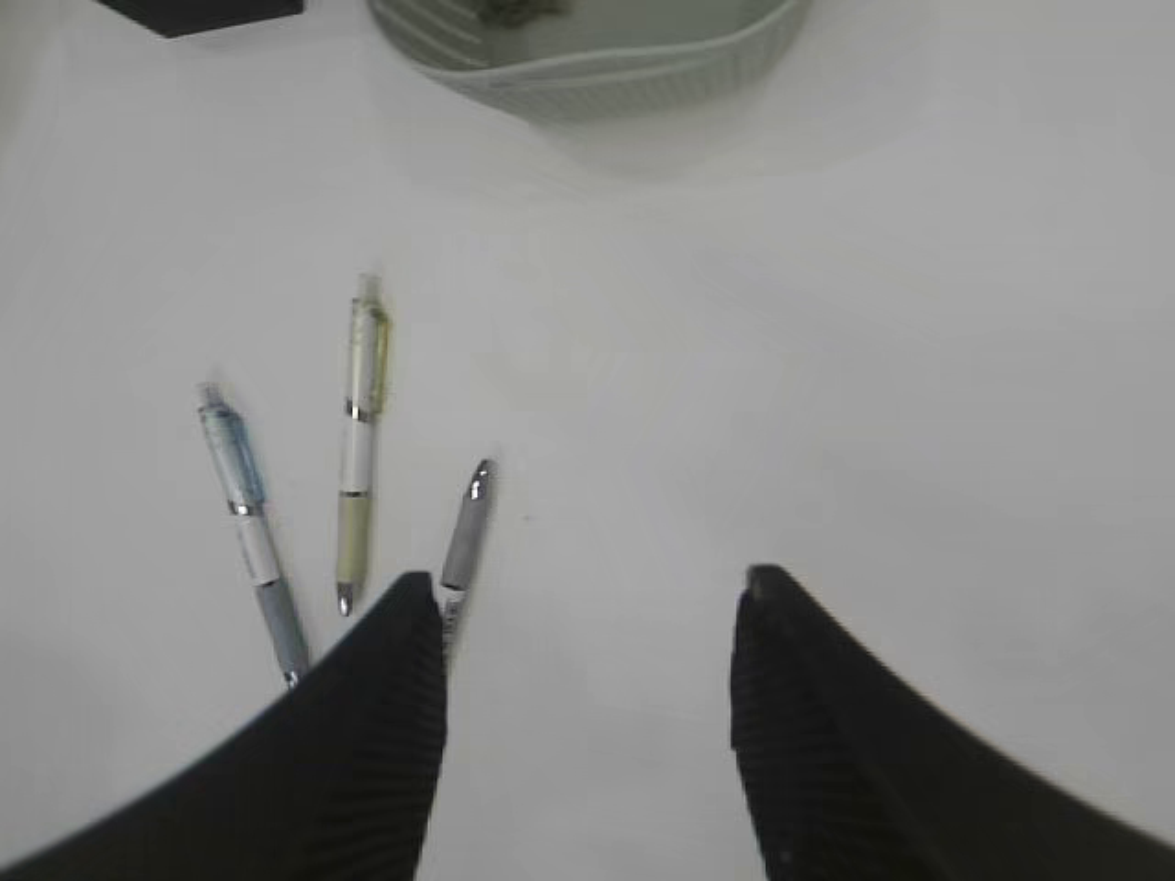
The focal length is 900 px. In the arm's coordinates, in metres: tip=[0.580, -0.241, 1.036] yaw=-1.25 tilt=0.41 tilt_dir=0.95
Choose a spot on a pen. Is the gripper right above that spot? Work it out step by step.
Pen: at (369, 320)
Going straight down, the gripper lands at: (723, 410)
Gap right in the picture: about -0.150 m
Gap up in the picture: about 0.036 m
Picture right, in the arm's axes = (cos(yaw), sin(yaw)) = (cos(-1.25), sin(-1.25)) = (0.315, -0.949)
Picture up, in the arm's axes = (-sin(yaw), cos(yaw)) = (0.949, 0.315)
Move = gap right * picture right + gap up * picture up = -0.150 * (0.315, -0.949) + 0.036 * (0.949, 0.315) = (-0.013, 0.154) m
Target = tip + move = (0.580, -0.241) + (-0.013, 0.154) = (0.567, -0.087) m
Distance to move = sqrt((-0.013)^2 + 0.154^2) = 0.155 m
Lined up (within 0.02 m)? 0.155 >= 0.02, so no
